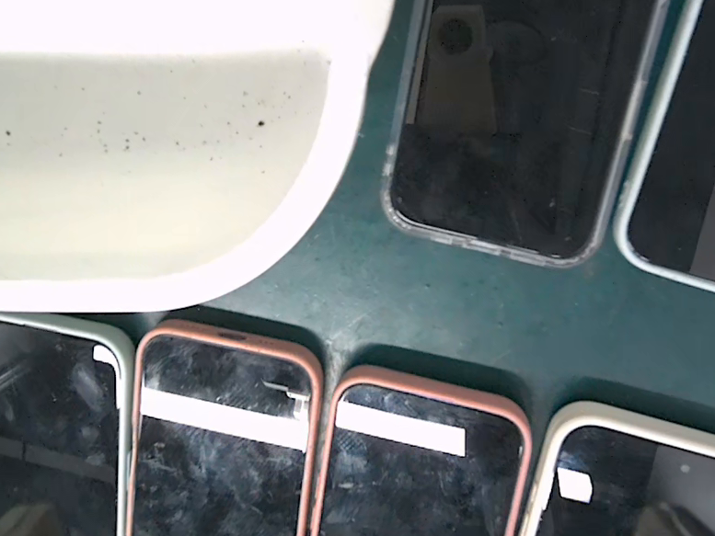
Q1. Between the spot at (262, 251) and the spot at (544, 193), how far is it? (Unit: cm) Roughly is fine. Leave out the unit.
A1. 11

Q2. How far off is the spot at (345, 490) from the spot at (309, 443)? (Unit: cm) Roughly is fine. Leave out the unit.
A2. 2

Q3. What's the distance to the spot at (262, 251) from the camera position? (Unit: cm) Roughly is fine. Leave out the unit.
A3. 15

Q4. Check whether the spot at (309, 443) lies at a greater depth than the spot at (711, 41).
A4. yes

